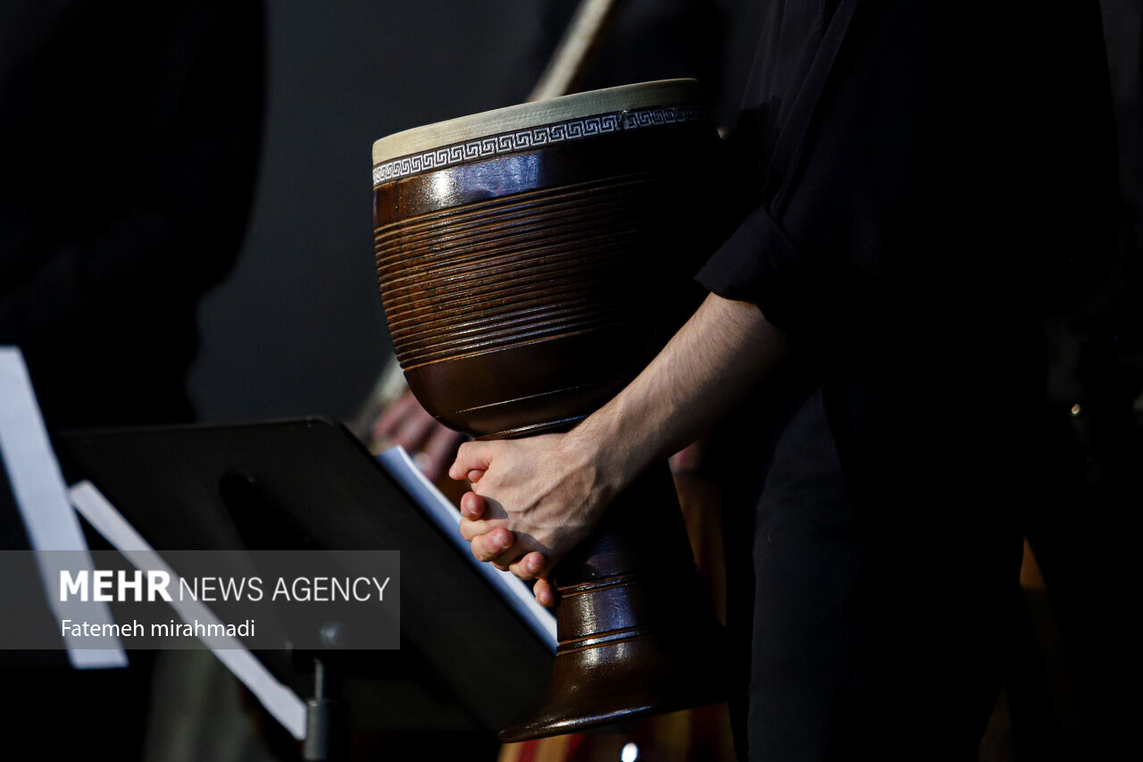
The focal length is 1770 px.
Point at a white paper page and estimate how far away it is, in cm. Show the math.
Pixel: (192, 607)
Opposite edges: (76, 484), (304, 736)
Apparent size = √((304 − 76)² + (736 − 484)²) = 340 px
True size ≈ 29.2 cm
Depth = focal length × true size ÷ apparent size = 1770 × 29.2 ÷ 340 = 152.0 cm
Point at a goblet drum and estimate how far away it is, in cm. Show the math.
Pixel: (560, 337)
Opposite edges: (519, 108), (633, 716)
Apparent size = √((633 − 519)² + (716 − 108)²) = 619 px
True size ≈ 38.9 cm
Depth = focal length × true size ÷ apparent size = 1770 × 38.9 ÷ 619 = 111.2 cm
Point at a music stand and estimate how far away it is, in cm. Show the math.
Pixel: (333, 514)
Opposite edges: (69, 432), (538, 693)
Apparent size = √((538 − 69)² + (693 − 432)²) = 537 px
True size ≈ 42.2 cm
Depth = focal length × true size ÷ apparent size = 1770 × 42.2 ÷ 537 = 139.1 cm
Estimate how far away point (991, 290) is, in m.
1.064
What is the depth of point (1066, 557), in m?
1.569
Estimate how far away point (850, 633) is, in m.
1.038
